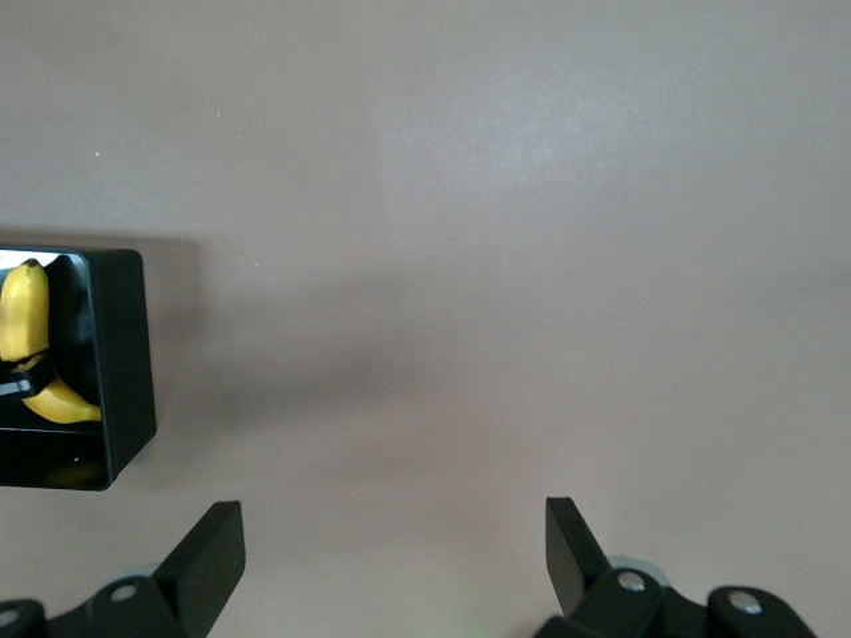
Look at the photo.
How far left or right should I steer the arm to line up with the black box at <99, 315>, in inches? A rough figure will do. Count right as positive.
-12
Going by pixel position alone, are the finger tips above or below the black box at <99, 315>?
below
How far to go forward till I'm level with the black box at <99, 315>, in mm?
321
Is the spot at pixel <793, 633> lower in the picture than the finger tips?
yes
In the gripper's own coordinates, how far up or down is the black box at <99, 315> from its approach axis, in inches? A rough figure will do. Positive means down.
-1
